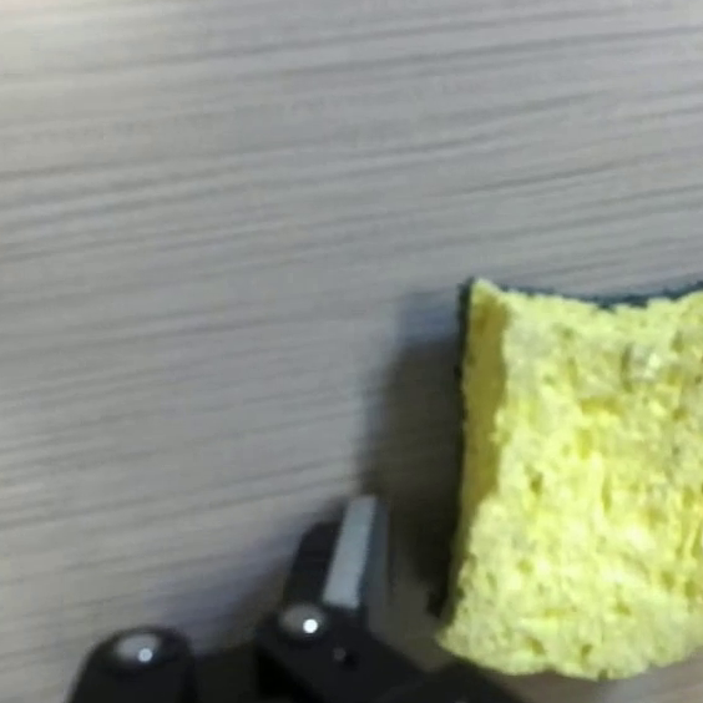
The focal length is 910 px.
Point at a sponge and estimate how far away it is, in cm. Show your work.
Position in the image: (620, 389)
Edges: (597, 677), (625, 299)
Span in the image = sqrt((625 - 597)^2 + (677 - 299)^2) = 379 px
True span ≈ 6.1 cm
Distance = focal length * true span / span in the image = 910 * 6.1 / 379 = 14.6 cm
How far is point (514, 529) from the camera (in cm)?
14.3
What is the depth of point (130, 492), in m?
0.14
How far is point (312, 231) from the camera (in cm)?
13.7
